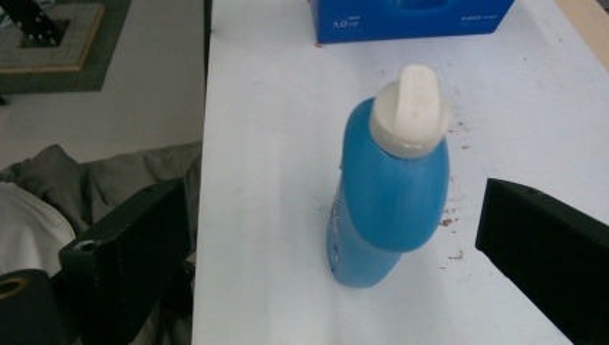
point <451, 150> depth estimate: 0.342 m
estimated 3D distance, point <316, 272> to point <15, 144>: 1.397 m
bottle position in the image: <391, 187>
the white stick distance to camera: No white stick in this image
